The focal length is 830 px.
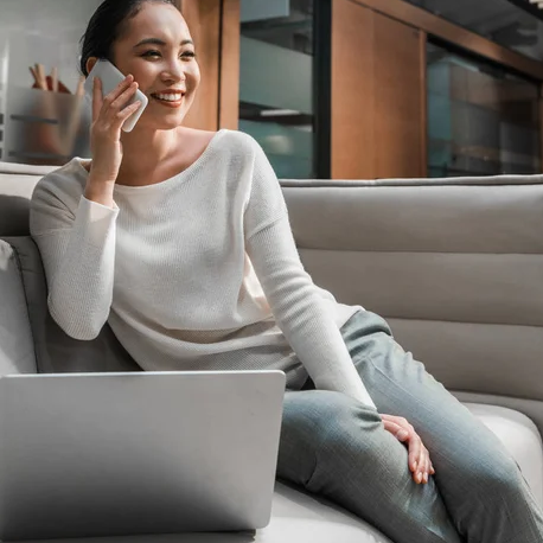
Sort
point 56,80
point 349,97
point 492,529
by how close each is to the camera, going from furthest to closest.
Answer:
point 349,97
point 56,80
point 492,529

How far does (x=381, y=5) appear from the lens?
14.9ft

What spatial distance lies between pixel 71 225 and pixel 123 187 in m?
0.11

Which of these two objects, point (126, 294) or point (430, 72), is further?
point (430, 72)

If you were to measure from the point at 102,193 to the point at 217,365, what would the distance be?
33 cm

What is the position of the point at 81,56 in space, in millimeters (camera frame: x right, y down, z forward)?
(-346, -392, 1503)

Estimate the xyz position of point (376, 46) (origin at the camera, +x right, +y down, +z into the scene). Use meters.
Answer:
(0.59, -1.26, 4.63)

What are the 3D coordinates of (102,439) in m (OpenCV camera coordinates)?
(-0.18, 0.17, 0.87)

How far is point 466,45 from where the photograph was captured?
4.44 metres

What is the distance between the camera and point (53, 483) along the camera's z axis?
34.7 inches

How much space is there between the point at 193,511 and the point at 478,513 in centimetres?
39

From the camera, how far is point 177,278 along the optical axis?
134 centimetres

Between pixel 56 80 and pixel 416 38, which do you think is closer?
pixel 56 80

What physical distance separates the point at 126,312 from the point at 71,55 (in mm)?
2443

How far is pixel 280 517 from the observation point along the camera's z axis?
1024mm

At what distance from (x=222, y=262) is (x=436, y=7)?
11.5 ft

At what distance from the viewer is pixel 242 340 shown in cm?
133

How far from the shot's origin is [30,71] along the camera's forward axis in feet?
11.0

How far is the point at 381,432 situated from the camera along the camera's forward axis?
1092 mm

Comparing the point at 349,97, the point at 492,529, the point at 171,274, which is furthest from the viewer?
the point at 349,97

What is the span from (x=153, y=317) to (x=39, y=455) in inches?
19.7

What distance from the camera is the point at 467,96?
178 inches

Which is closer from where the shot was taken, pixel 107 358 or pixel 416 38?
pixel 107 358
